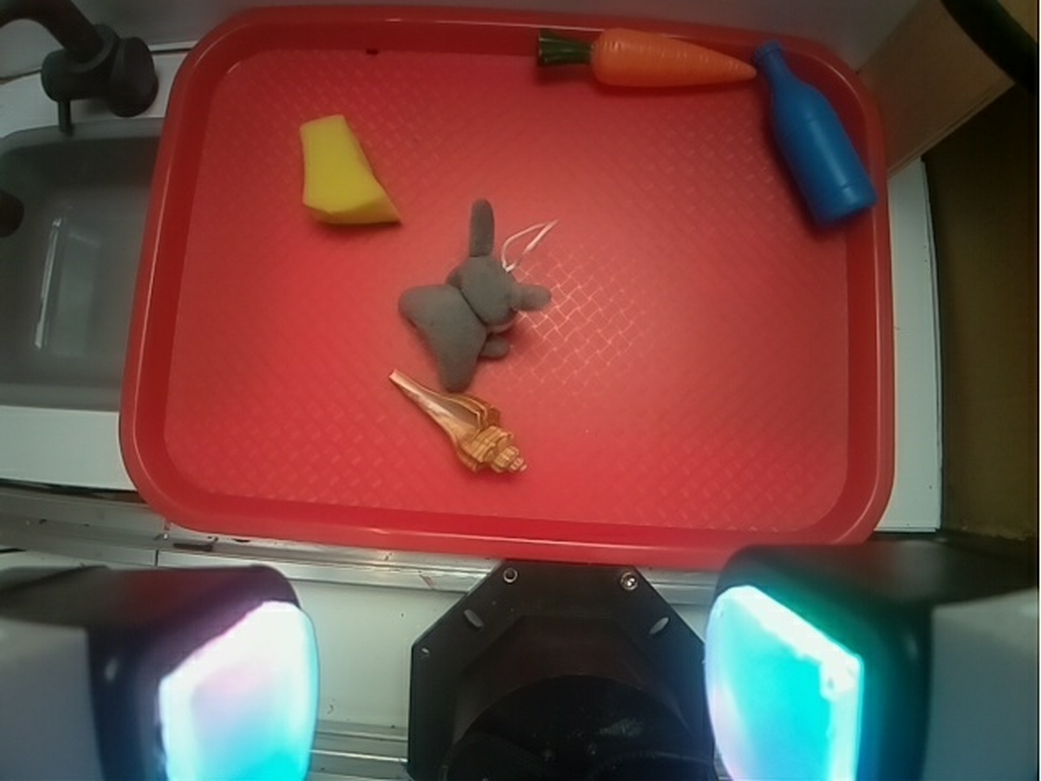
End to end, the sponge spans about 6.1 centimeters.
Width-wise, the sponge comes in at 3.9 centimeters.
